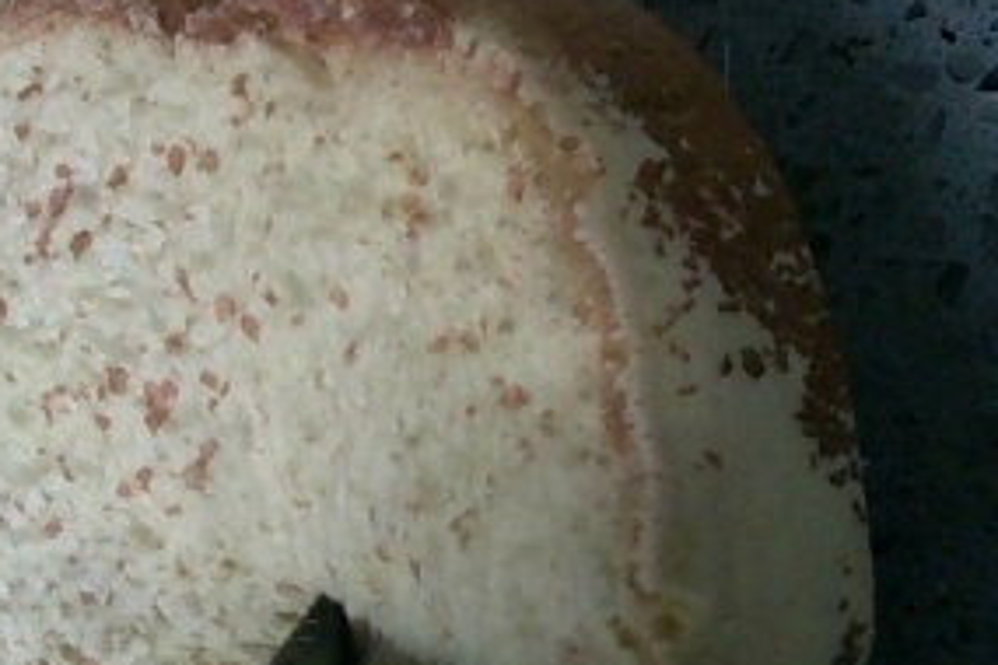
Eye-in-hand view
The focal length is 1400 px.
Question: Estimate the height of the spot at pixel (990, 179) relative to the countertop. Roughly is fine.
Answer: 0 cm.

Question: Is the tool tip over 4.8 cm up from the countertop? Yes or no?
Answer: No.

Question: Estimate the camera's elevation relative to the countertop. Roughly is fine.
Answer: 10 cm.

